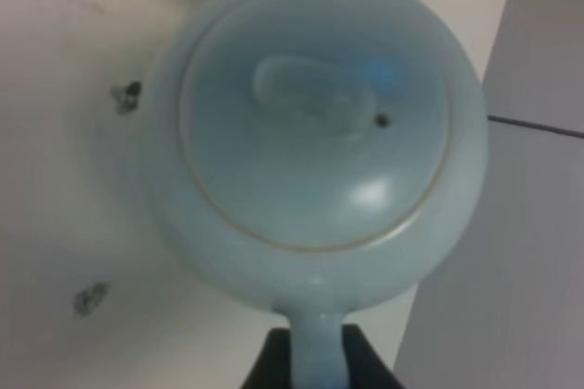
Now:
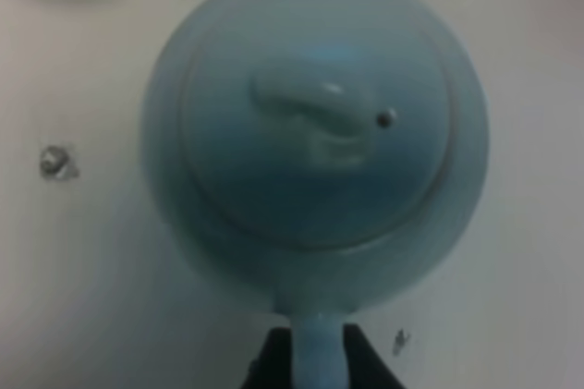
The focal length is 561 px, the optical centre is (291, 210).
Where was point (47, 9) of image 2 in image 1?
out of view
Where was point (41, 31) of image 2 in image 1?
out of view
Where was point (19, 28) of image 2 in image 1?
out of view
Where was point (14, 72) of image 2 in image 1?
out of view
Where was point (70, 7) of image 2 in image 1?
out of view
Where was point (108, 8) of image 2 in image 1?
out of view
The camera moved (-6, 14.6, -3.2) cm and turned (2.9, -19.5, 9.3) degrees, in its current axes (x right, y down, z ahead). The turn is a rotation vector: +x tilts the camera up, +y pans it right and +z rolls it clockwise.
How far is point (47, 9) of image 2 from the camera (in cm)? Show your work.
In image 1: out of view, so can't triangulate
Depth by eye ≈ 16.7 cm
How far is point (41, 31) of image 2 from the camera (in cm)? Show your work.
In image 1: out of view, so can't triangulate
Depth by eye ≈ 16.7 cm
